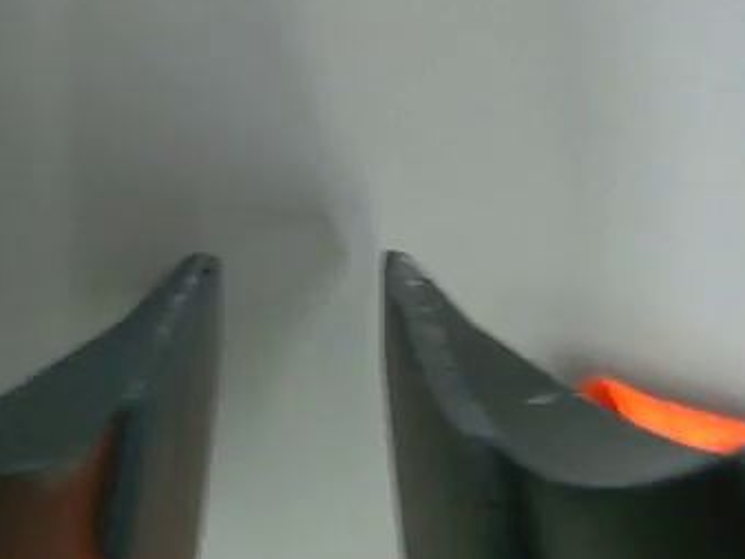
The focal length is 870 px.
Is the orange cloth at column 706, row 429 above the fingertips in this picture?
No.
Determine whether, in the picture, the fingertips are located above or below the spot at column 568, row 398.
The fingertips appear above the spot at column 568, row 398 in the picture.
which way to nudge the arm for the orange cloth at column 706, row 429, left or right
Right, no doubt.
